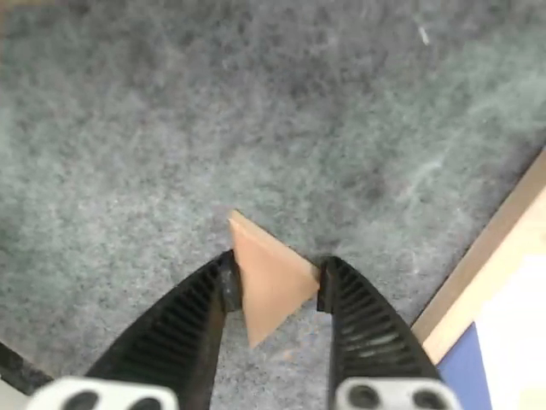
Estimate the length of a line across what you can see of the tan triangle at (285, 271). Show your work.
Physical size: about 2.4 cm
Opposite edges: (241, 279), (315, 267)
Size in pixels = sqrt((315 - 241)^2 + (279 - 267)^2) = 75 px
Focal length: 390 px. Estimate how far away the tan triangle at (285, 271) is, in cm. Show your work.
Distance = focal length * physical size / size in pixels = 390 * 2.4 / 75 = 12.5 cm
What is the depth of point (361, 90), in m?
0.107
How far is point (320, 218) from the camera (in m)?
0.122
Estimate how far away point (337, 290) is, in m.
0.108
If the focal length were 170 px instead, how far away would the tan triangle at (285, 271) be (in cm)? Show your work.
Distance = focal length * physical size / size in pixels = 170 * 2.4 / 75 = 5.4 cm
